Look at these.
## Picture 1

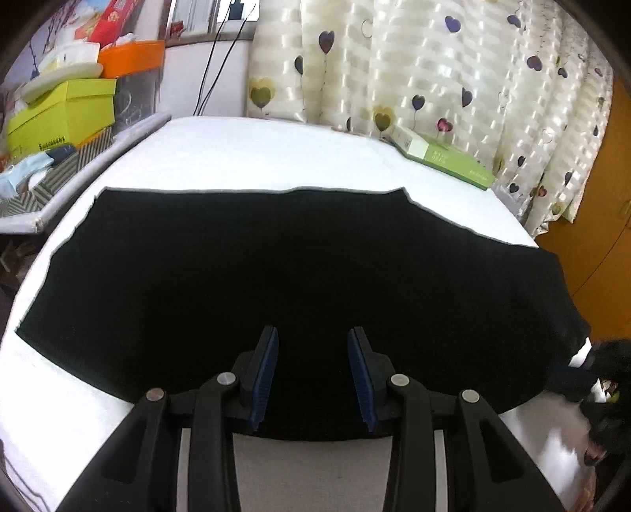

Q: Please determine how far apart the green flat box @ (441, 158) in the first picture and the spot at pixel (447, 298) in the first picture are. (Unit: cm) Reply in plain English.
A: Straight-line distance, the green flat box @ (441, 158) in the first picture to the spot at pixel (447, 298) in the first picture: 37.9cm.
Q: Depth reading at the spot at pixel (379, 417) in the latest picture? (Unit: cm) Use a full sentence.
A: The scene depth at the spot at pixel (379, 417) in the latest picture is 6.4cm.
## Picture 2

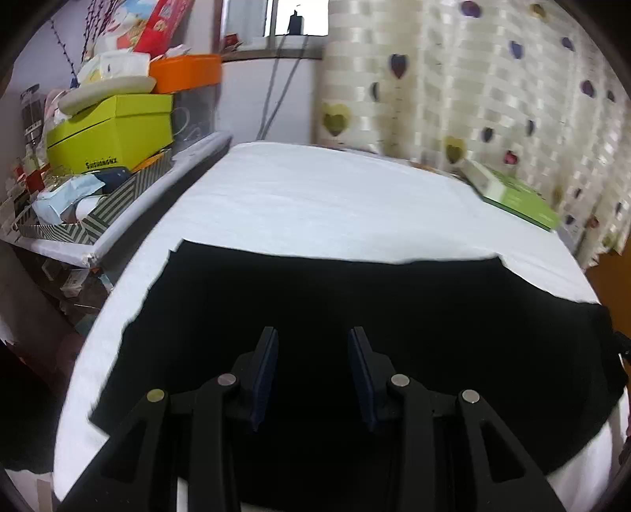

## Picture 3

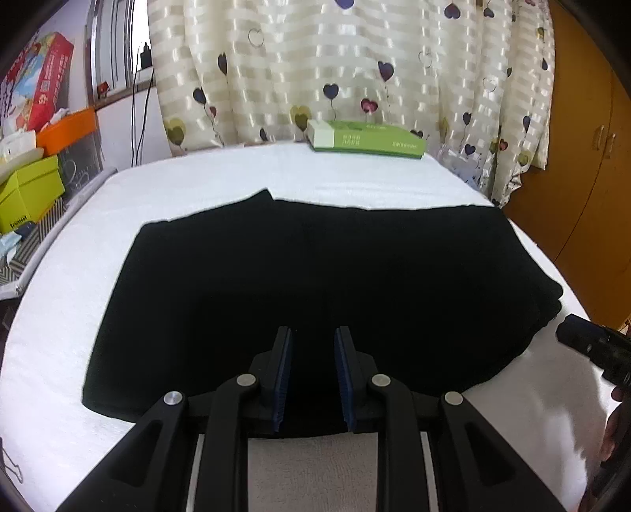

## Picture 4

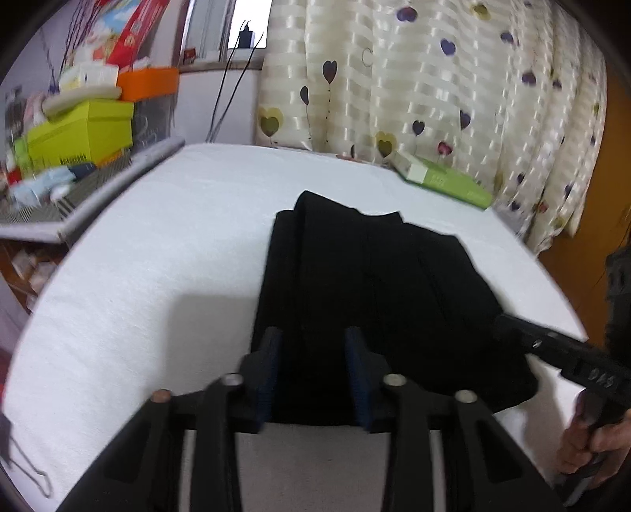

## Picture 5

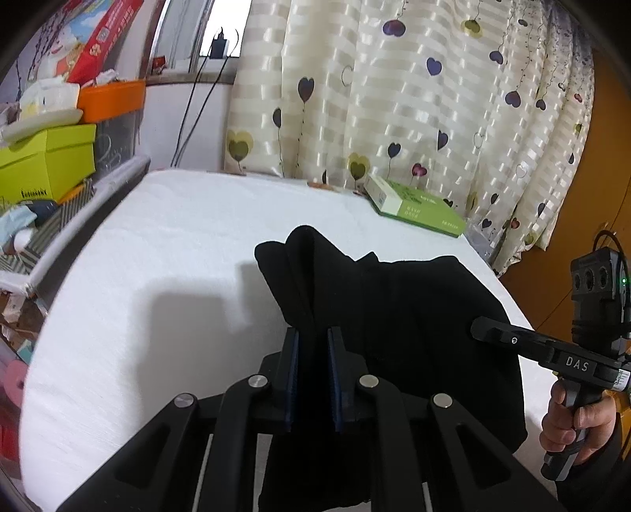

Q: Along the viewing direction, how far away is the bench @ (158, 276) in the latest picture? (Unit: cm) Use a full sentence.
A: The bench @ (158, 276) in the latest picture lies at roughly 21.9cm from the camera.
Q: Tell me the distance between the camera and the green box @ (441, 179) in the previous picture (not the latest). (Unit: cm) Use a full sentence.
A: The green box @ (441, 179) in the previous picture (not the latest) sits 43.7cm from the camera.
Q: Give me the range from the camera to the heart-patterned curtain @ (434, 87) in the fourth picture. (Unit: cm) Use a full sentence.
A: The heart-patterned curtain @ (434, 87) in the fourth picture sits 42.6cm from the camera.
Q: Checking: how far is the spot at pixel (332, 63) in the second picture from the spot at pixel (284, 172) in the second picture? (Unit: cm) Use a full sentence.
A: The distance separating the spot at pixel (332, 63) in the second picture and the spot at pixel (284, 172) in the second picture is roughly 25.0cm.
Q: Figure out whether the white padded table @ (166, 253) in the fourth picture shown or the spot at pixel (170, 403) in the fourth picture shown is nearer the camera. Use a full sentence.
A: Looking at the spot at pixel (170, 403) in the fourth picture shown and the white padded table @ (166, 253) in the fourth picture shown, the camera sits closer to the spot at pixel (170, 403) in the fourth picture shown.
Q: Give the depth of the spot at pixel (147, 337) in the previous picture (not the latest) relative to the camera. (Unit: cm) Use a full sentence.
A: From the lens, the spot at pixel (147, 337) in the previous picture (not the latest) is about 13.2cm away.
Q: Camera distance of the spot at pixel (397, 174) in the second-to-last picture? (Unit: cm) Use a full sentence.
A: Relative to the camera, the spot at pixel (397, 174) in the second-to-last picture sits at a depth of 49.3cm.
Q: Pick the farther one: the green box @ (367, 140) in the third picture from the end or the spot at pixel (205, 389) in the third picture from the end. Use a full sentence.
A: Of the green box @ (367, 140) in the third picture from the end and the spot at pixel (205, 389) in the third picture from the end, the one with the larger depth is the green box @ (367, 140) in the third picture from the end.
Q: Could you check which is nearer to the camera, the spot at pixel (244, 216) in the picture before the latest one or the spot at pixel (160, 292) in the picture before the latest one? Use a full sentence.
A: Of the spot at pixel (244, 216) in the picture before the latest one and the spot at pixel (160, 292) in the picture before the latest one, the shallower in depth is the spot at pixel (160, 292) in the picture before the latest one.
